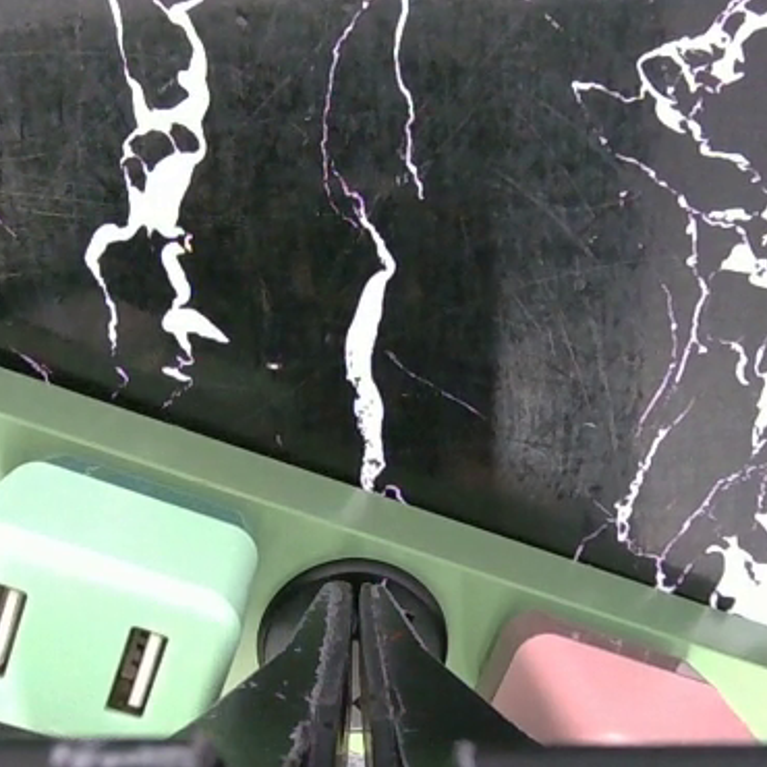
[request] For the gripper to distance itself from the mint-green adapter at (77, 608), does it need to move left or right?
[reply] Right
[request] To reach the long green power strip at (303, 519), does the mint-green adapter at (77, 608) need to go left or right, judging by the image?
[reply] Right
[request] Answer farther or closer: relative to the camera, which way must the long green power strip at (303, 519) move to reach the mint-green adapter at (77, 608)?
[reply] Closer
